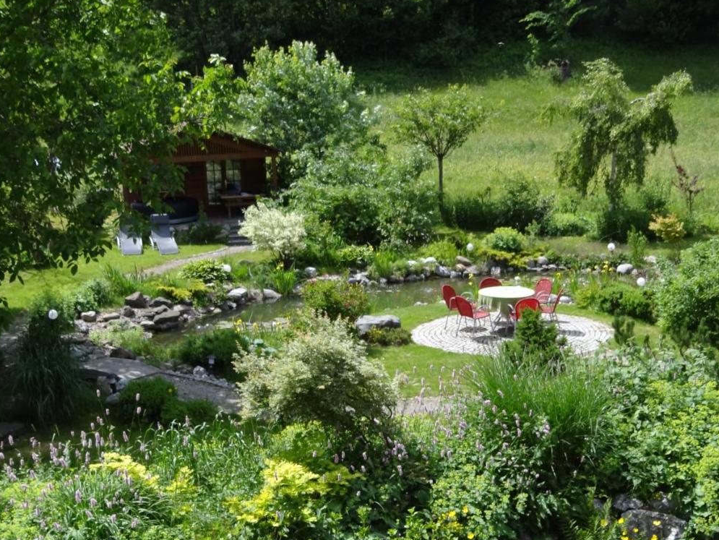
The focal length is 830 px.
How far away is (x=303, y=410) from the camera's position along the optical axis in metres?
6.89

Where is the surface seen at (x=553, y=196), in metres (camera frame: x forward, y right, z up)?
(22.59, 5.30, 2.00)

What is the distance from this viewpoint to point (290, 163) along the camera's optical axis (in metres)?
24.9

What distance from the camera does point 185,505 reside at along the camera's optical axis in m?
5.86

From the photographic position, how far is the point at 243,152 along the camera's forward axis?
2409 cm

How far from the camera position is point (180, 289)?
1641cm

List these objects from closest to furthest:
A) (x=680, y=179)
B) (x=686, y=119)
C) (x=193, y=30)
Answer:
(x=680, y=179) → (x=686, y=119) → (x=193, y=30)

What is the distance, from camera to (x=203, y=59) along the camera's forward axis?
44.2m

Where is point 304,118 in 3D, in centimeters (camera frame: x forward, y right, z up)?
(2536, -166, 461)

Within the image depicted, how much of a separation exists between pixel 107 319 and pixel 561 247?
1113 centimetres

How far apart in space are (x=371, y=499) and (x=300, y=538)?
24.9 inches

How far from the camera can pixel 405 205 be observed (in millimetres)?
20714

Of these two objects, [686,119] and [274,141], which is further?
[686,119]

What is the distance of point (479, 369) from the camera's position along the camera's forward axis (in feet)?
25.0

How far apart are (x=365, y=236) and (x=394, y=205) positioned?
1.06 metres

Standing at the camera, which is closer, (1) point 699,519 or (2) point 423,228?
(1) point 699,519

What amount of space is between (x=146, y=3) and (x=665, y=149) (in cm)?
2633

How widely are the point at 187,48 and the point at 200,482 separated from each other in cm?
3882

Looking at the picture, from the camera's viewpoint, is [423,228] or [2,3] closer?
[2,3]

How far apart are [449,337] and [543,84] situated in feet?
95.6

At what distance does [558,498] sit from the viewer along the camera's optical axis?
6613mm

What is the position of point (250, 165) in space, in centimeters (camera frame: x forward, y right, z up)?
(2543, -332, 319)

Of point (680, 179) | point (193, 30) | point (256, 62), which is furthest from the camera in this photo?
point (193, 30)
